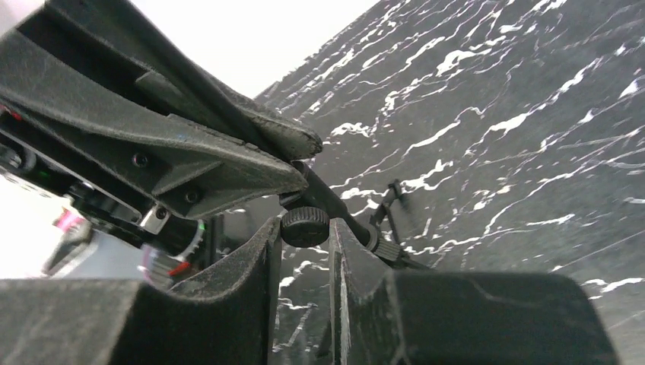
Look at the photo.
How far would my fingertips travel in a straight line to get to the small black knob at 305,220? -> About 1.2 cm
